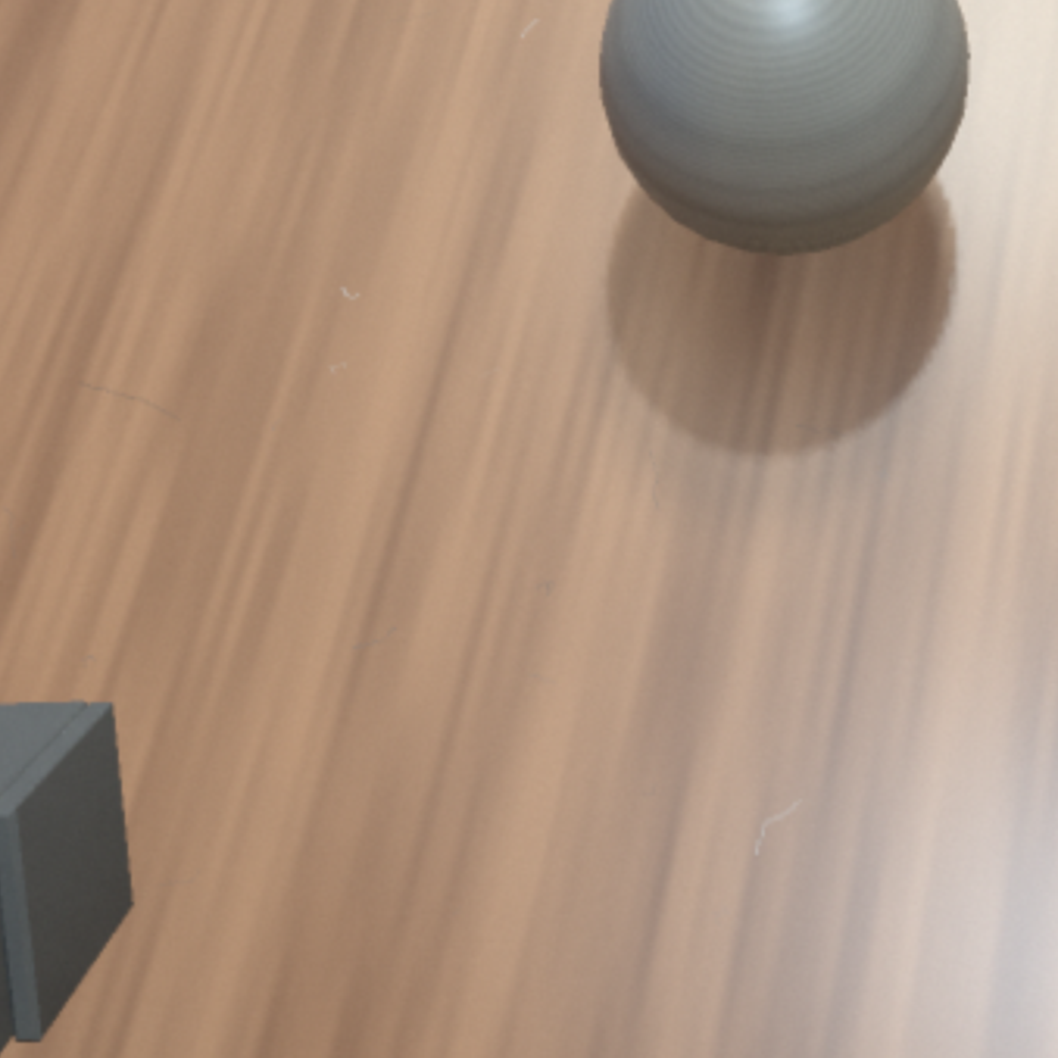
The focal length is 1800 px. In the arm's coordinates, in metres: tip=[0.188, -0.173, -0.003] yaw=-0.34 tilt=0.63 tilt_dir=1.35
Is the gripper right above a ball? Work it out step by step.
Ball: pixel (784, 67)
Going straight down, the gripper lands at: (683, 874)
Error right in the picture ≈ 0.017 m
Error up in the picture ≈ 0.076 m
Picture right, in the arm's axes = (cos(yaw), sin(yaw)) = (cos(-0.34), sin(-0.34)) = (0.943, -0.333)
Picture up, in the arm's axes = (-sin(yaw), cos(yaw)) = (0.333, 0.943)
Move = error right · picture right + error up · picture up = 0.017 · (0.943, -0.333) + 0.076 · (0.333, 0.943) = (0.041, 0.066) m
New position = tip + move = (0.188, -0.173) + (0.041, 0.066) = (0.229, -0.107) m
Length of the move = √(0.041² + 0.066²) = 0.078 m
Lined up (within 0.02 m)? 0.078 ≥ 0.02, so no
